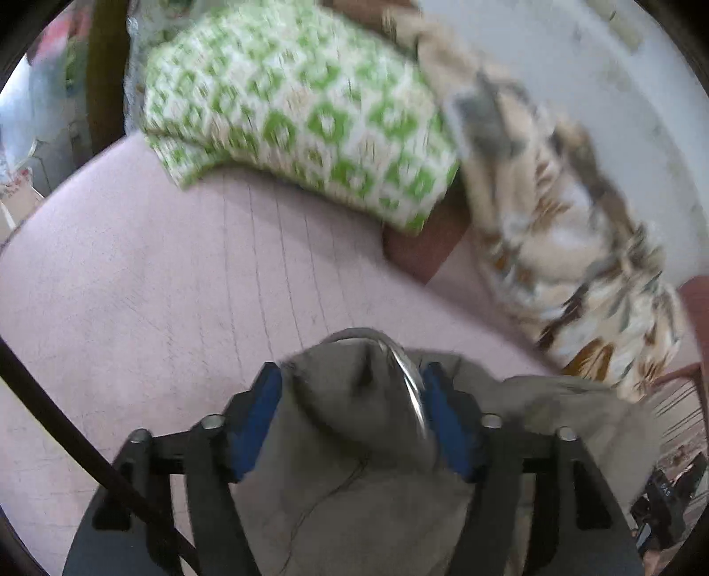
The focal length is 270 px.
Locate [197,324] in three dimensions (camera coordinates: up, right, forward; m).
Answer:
(-0.028, -0.156, 0.241)

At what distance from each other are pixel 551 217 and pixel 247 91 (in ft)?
1.484

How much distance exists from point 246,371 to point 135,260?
18.9 cm

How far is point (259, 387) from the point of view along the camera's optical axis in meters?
0.092

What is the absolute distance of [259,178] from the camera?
0.358m

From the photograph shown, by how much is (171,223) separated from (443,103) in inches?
13.62

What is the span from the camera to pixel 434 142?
0.765ft

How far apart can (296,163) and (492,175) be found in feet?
0.728

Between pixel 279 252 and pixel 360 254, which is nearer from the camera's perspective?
pixel 279 252

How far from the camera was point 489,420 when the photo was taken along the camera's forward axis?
0.071 meters

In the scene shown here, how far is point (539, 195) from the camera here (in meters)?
0.289

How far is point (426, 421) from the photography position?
93mm

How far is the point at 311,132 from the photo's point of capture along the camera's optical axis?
237 millimetres

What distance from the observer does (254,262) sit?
0.301 metres

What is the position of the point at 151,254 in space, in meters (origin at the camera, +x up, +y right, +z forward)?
(0.048, -0.234, 0.251)

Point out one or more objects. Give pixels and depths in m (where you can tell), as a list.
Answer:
- bed (155, 266): 0.249 m
- grey garment (355, 443)

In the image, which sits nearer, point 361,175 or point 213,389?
point 213,389

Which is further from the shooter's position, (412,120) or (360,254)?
(360,254)
